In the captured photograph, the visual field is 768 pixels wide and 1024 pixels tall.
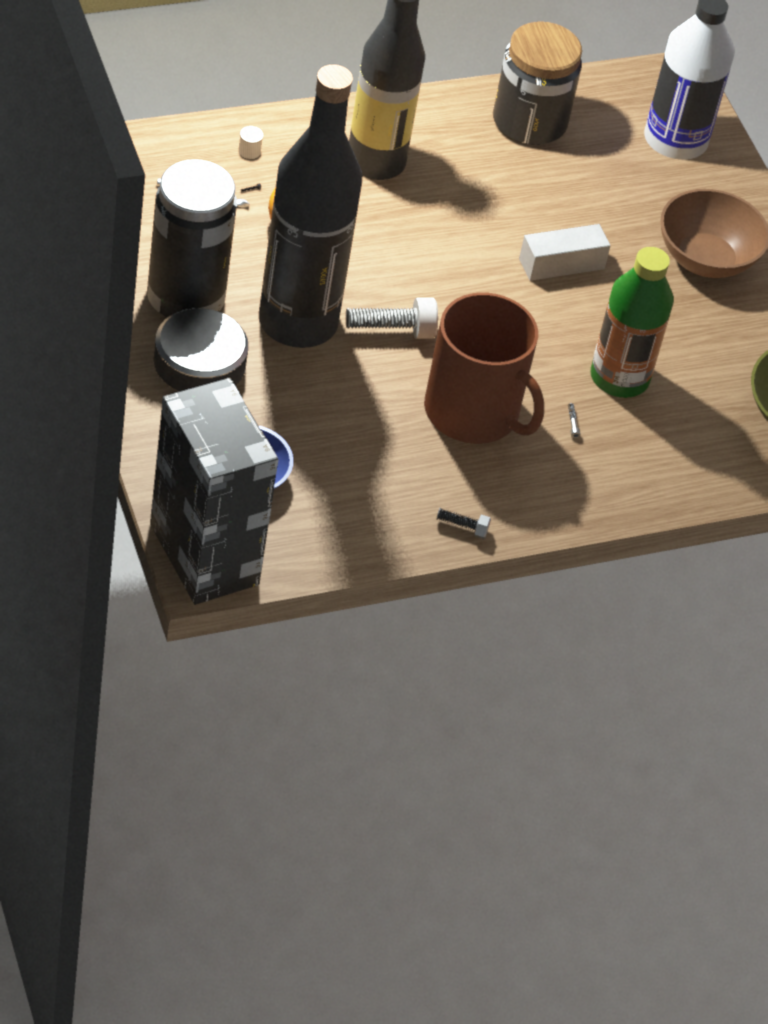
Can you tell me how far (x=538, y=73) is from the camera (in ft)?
9.162

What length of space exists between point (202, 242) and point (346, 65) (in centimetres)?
152.2

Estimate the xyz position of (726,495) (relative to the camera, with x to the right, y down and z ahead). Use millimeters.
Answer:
(312, -15, 2598)

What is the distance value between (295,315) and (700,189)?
452 millimetres

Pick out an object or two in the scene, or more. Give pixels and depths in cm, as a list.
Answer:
- bottle (691, 83): 280.4 cm

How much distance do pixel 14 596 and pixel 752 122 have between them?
175.7cm

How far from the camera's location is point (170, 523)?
2437 millimetres

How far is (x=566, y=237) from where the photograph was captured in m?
2.739

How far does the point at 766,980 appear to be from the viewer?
315.1 centimetres

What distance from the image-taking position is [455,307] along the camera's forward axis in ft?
8.424

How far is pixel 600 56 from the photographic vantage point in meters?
4.114

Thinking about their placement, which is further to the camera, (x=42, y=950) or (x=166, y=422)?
(x=42, y=950)

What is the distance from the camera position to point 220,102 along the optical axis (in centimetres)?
394.9

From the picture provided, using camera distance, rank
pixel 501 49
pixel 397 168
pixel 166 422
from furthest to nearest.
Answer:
pixel 501 49 → pixel 397 168 → pixel 166 422

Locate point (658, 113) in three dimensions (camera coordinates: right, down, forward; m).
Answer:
(0.275, -0.399, 2.855)

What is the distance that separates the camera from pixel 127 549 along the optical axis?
342.4 cm

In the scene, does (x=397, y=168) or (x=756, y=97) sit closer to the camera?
(x=397, y=168)

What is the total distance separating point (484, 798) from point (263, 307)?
837 mm
